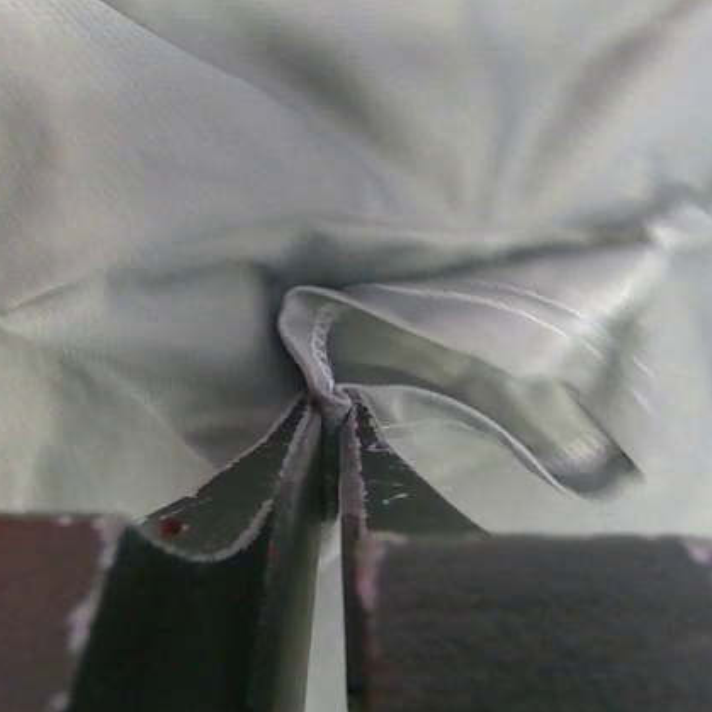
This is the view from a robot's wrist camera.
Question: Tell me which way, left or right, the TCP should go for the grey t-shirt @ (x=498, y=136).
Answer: right

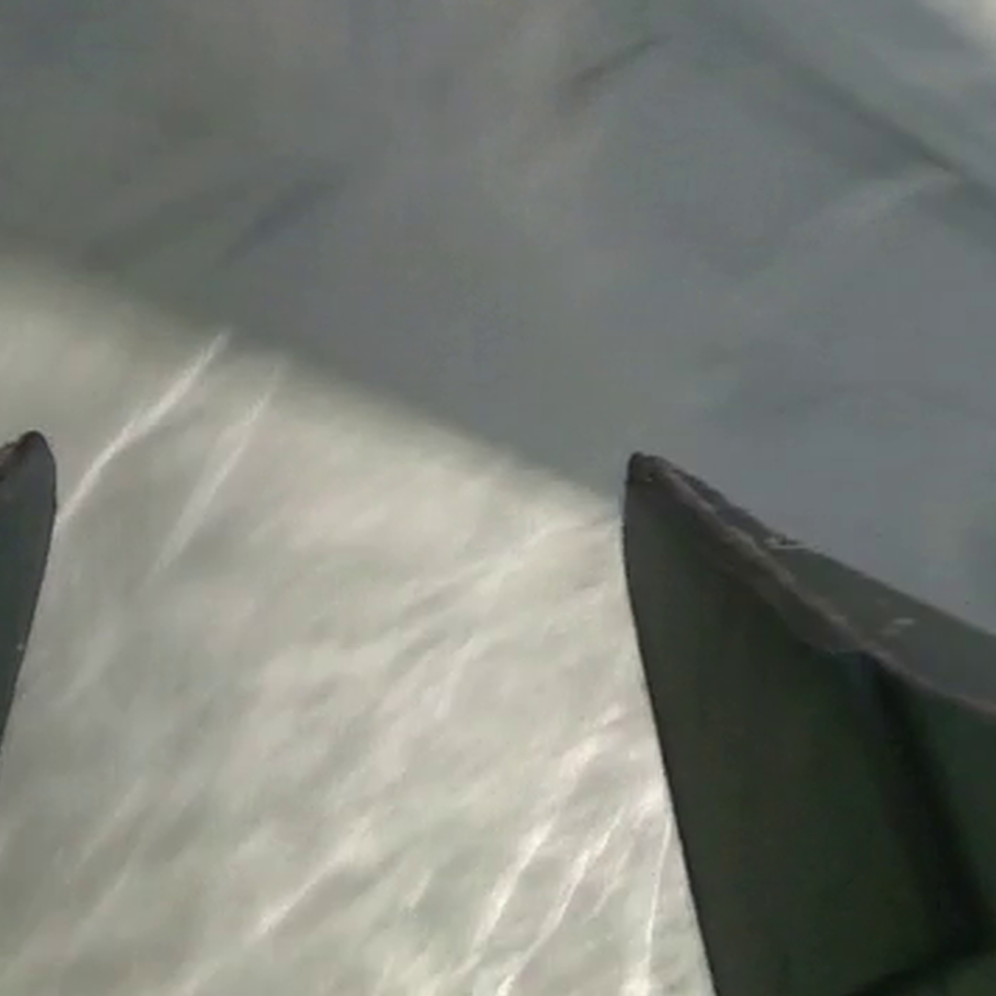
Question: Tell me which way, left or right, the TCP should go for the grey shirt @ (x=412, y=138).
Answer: right

